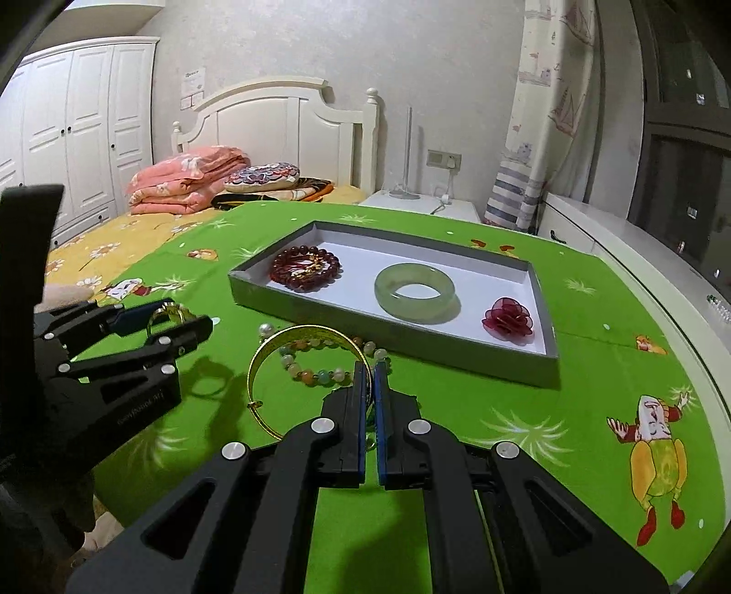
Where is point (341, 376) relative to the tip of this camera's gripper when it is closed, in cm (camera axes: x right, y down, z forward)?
(-1.9, 1.4, 5.9)

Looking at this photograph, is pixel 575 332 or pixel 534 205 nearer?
pixel 575 332

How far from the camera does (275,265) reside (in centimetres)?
29.5

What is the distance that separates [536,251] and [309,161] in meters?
1.37

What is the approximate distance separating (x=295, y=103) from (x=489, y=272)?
1.51m

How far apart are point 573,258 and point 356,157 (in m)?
1.25

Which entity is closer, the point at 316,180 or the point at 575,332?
the point at 575,332

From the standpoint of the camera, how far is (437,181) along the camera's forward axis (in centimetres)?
134.1

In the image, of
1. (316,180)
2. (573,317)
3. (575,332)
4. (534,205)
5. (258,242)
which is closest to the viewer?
(575,332)

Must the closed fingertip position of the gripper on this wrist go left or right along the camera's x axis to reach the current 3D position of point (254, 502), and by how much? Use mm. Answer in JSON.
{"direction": "left", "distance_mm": 32}

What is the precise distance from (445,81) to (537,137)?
0.57 m

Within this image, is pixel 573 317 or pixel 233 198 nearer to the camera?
pixel 573 317

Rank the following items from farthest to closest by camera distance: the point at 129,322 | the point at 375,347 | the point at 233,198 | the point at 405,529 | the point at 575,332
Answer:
the point at 233,198 → the point at 575,332 → the point at 375,347 → the point at 129,322 → the point at 405,529

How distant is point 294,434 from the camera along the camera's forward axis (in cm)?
7.3

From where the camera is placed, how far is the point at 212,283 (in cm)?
29.1

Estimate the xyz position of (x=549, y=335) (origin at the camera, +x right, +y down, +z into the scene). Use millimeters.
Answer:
(148, 27, 194)

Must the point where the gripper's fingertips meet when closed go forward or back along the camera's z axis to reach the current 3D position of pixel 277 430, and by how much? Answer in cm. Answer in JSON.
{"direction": "forward", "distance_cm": 2.7}

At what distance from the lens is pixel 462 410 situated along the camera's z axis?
173 millimetres

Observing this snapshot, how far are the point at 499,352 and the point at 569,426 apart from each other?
8.3cm

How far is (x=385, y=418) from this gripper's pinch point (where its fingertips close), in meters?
0.05

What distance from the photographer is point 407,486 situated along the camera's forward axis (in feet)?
0.21

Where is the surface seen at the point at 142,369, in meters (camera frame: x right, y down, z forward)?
(-0.108, 0.032, 0.101)

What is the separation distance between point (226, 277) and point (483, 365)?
286 millimetres

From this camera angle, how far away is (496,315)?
0.761 ft

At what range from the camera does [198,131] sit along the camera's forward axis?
1.44 metres

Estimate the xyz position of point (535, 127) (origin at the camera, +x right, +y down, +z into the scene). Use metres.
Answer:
(0.653, -0.679, 0.799)

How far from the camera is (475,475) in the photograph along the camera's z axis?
6.3 cm
